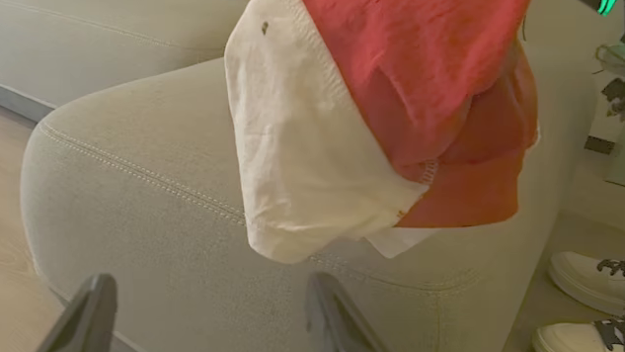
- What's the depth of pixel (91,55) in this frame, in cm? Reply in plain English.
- In camera coordinates, pixel (91,55) has a depth of 104.0 centimetres.
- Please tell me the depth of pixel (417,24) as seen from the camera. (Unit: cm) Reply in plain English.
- Along the camera's viewing axis, pixel (417,24) is 19.0 centimetres out.
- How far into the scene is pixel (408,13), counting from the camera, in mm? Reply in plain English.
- The z-distance from the camera to pixel (408,13) is 190 millimetres.
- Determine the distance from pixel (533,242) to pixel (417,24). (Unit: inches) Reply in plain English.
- Measured point to point, pixel (533,242) and pixel (417,24) are 17.2 inches apart.
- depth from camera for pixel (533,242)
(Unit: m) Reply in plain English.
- Looking through the camera, pixel (533,242) is about 0.558 metres away.
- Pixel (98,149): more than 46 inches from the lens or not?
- No.
